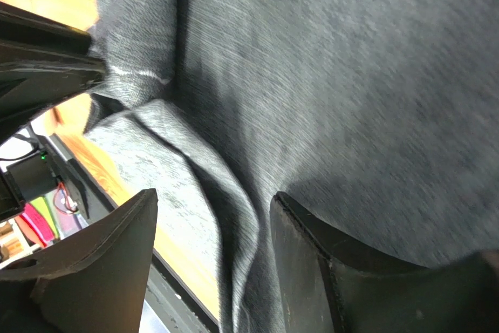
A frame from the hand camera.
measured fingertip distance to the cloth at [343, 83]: 7.1 cm
